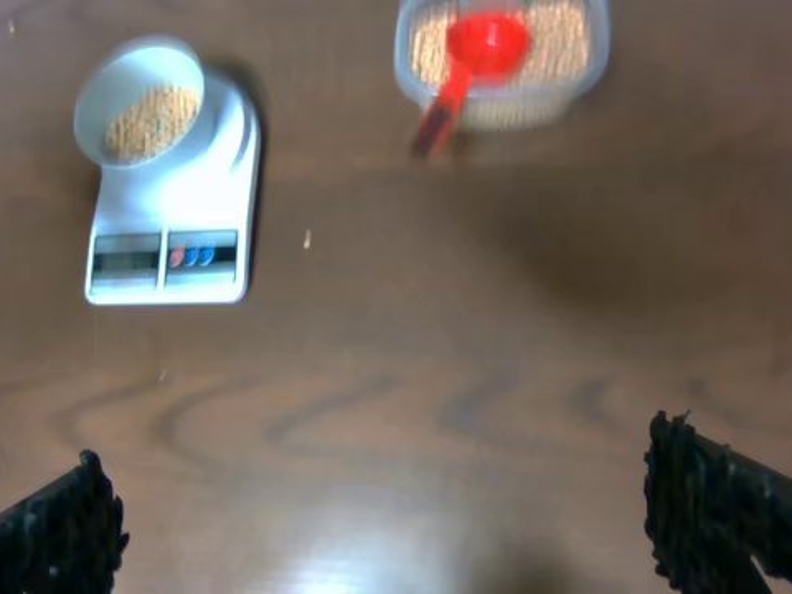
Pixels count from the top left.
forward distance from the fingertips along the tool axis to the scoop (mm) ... 393
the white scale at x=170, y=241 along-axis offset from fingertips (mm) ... 375
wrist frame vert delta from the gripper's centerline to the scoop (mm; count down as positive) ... -79
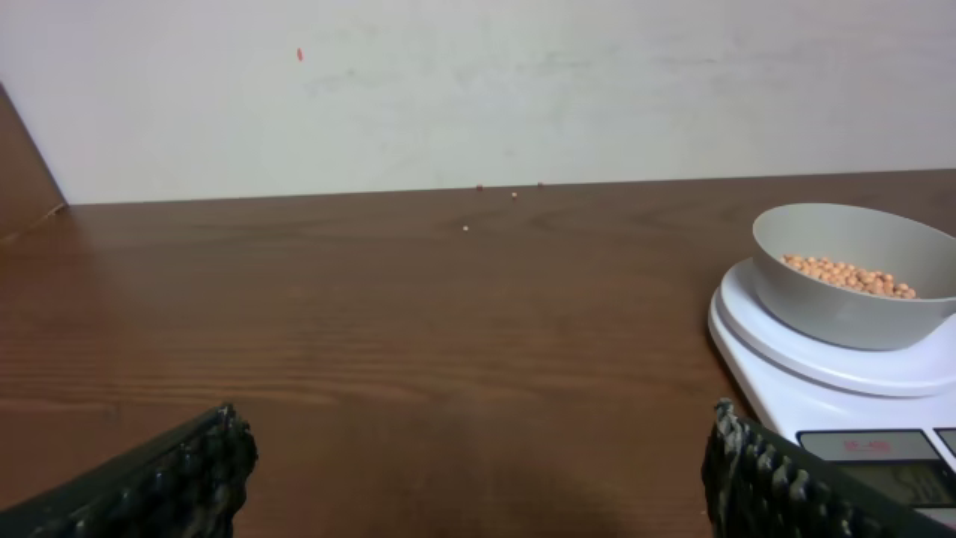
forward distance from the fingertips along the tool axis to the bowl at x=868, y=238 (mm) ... 239
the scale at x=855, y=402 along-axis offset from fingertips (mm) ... 139
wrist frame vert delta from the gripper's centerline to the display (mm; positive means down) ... 123
